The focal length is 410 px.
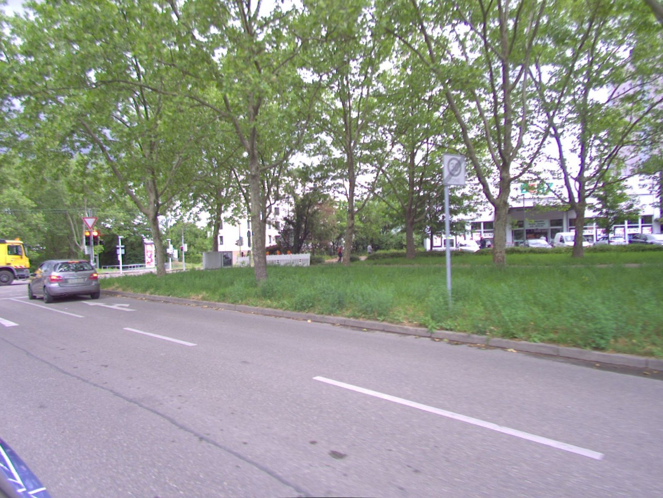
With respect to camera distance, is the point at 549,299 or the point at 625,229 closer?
the point at 549,299

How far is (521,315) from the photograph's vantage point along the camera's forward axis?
6.33m

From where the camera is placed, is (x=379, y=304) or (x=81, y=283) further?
(x=81, y=283)

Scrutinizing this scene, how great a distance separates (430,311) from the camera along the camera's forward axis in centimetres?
800

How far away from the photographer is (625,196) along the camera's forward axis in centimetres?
3211

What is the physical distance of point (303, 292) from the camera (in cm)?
971

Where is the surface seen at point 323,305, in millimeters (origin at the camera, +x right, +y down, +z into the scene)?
(-202, 1294, 9763)

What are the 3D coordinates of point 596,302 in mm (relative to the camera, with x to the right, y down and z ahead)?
(4078, 799, 6371)

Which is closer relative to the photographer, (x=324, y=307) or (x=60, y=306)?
(x=324, y=307)

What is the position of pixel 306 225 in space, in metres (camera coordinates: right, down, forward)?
(-2.14, -1.93, 35.48)

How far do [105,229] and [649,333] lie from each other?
8425cm

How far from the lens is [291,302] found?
10386mm

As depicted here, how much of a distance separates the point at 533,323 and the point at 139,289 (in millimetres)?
14967

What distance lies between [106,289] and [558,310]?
60.5ft

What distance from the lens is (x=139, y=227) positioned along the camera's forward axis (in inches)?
2779

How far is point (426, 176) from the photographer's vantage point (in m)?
27.9

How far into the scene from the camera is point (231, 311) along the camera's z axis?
11129 millimetres

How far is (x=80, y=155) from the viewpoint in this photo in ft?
69.8

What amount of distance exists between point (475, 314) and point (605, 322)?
193 cm

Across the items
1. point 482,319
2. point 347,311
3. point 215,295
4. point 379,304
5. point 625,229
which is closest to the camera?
point 482,319

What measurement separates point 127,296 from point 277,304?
9.01m

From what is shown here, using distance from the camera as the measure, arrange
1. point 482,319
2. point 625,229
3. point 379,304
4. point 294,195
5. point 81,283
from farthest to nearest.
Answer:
point 625,229
point 294,195
point 81,283
point 379,304
point 482,319

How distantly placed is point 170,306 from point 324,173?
2102 centimetres
